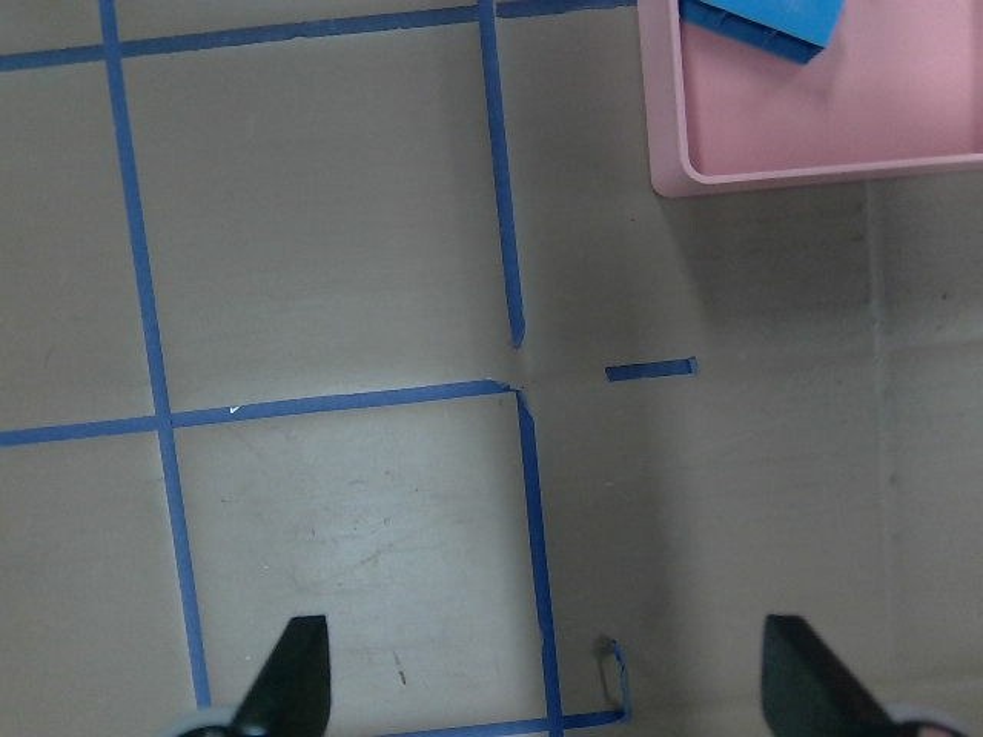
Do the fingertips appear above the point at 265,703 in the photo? yes
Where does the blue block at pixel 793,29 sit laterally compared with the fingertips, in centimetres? right: 16.7 centimetres
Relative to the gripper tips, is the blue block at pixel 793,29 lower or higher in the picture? higher
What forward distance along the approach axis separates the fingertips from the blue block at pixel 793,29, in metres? about 0.293 metres
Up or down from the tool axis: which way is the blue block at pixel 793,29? up
